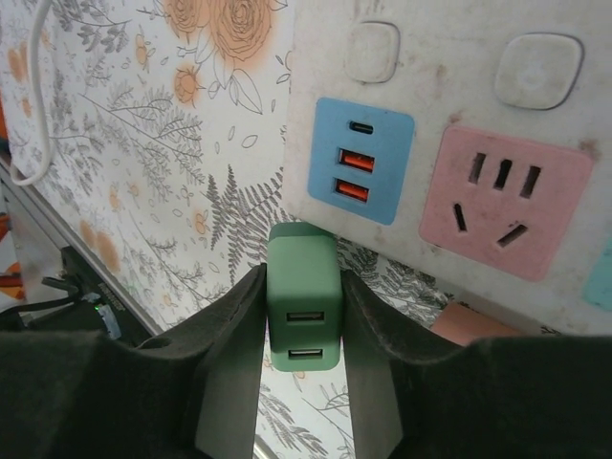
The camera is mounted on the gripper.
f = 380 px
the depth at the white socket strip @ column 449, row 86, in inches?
3.7 in.
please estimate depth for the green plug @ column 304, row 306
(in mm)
125 mm.
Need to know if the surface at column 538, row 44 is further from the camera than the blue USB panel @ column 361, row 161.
No.
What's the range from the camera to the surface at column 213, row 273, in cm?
24.4 cm.
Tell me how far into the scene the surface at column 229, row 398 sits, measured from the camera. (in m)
0.079 m.
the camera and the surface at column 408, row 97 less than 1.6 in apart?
No.
